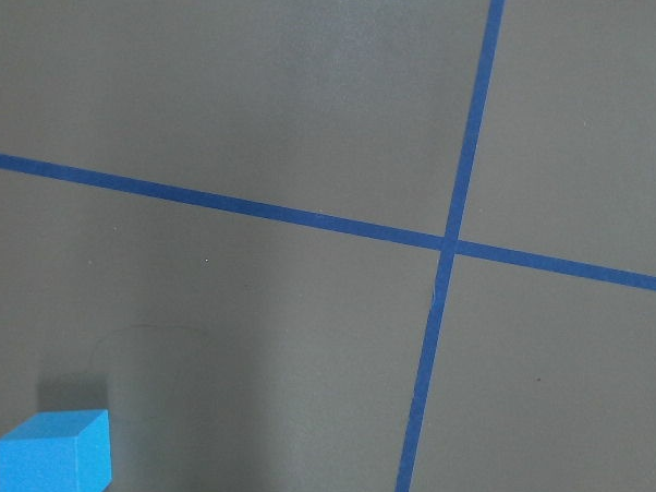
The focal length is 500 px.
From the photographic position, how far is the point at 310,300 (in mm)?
358

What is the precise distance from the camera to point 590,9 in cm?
36.2

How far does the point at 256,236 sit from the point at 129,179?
0.318 ft

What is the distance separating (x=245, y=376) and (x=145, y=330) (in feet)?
0.26

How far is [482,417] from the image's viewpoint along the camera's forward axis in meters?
0.37

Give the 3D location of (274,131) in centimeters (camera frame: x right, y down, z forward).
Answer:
(-3.8, -8.1, 35.3)

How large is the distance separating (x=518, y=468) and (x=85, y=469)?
0.969ft

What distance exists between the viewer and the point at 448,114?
1.177 ft

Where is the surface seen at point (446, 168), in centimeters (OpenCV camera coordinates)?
(8.5, -5.5, 36.0)

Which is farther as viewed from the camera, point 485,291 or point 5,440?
point 485,291

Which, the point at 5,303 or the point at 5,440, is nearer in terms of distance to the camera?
the point at 5,440

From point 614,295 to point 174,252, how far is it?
318mm

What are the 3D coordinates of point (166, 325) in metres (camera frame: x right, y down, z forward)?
(-0.114, 0.056, 0.354)

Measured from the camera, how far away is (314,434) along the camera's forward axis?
14.21 inches

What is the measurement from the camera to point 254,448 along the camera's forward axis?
359mm

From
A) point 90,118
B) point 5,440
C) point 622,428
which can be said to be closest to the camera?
point 5,440

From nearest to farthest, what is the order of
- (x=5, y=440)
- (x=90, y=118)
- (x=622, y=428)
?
(x=5, y=440), (x=90, y=118), (x=622, y=428)

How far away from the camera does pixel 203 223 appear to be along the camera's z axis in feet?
1.16

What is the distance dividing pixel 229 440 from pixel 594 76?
1.213 feet

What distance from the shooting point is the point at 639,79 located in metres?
0.36

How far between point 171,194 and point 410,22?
0.21m

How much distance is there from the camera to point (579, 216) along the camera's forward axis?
1.200 ft
